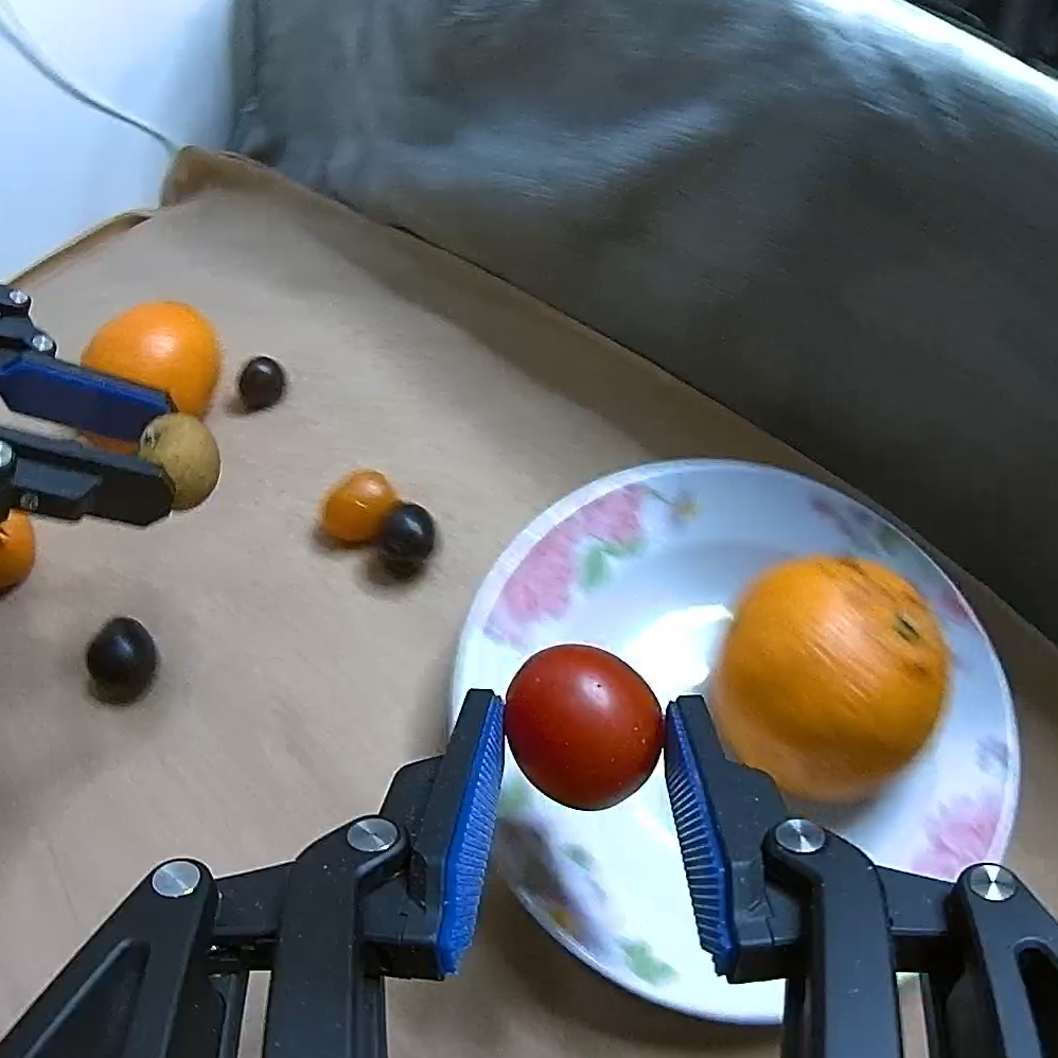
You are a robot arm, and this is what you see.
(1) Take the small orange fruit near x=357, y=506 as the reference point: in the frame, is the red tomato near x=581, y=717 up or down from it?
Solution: Down.
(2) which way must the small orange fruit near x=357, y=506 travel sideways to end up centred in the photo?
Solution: Right.
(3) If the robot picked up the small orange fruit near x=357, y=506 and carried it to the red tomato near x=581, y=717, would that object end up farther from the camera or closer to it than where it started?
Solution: Closer.
